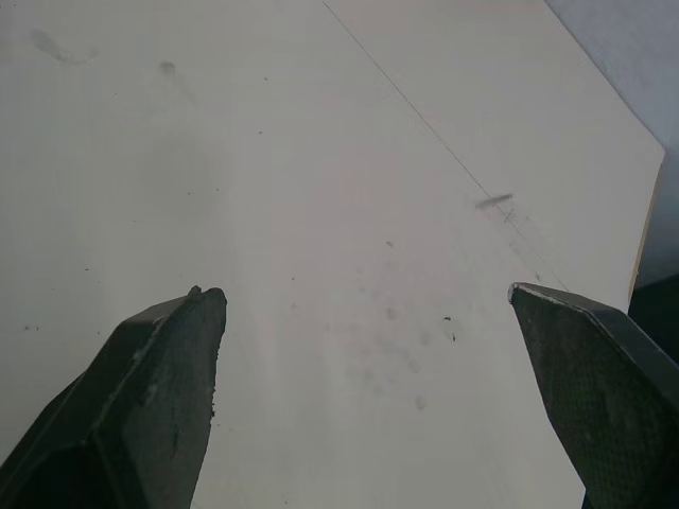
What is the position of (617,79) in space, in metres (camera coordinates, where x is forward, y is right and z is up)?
(0.574, 0.388, 0.248)

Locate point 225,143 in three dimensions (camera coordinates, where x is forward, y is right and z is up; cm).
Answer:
(21.1, -5.8, 5.7)

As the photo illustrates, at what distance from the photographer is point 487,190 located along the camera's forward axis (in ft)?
1.00

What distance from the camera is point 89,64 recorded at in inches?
7.41

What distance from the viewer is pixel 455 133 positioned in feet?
1.03

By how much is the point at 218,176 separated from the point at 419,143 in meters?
0.15

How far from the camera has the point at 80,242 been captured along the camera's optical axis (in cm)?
16.0

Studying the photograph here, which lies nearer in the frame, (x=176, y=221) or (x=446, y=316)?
(x=176, y=221)

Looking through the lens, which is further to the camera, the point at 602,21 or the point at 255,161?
the point at 602,21

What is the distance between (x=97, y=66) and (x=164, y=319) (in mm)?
174

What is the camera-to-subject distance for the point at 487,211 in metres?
0.30

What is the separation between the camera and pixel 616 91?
0.58 m

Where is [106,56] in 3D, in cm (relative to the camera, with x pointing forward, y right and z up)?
(19.4, -10.9, 9.4)

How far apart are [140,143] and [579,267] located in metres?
0.31

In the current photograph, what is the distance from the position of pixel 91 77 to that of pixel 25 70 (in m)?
0.02

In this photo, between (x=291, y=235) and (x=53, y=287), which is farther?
(x=291, y=235)

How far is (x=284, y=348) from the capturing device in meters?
0.19

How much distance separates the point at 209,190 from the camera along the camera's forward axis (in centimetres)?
19.8

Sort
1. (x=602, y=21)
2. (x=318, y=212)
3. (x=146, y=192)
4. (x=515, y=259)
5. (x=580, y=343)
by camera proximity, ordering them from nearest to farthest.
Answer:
(x=580, y=343) < (x=146, y=192) < (x=318, y=212) < (x=515, y=259) < (x=602, y=21)

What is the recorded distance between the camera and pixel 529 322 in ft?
0.31

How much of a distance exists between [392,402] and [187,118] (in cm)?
17.2

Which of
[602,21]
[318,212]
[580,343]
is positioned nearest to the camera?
[580,343]

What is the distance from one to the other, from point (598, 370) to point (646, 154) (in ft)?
1.82
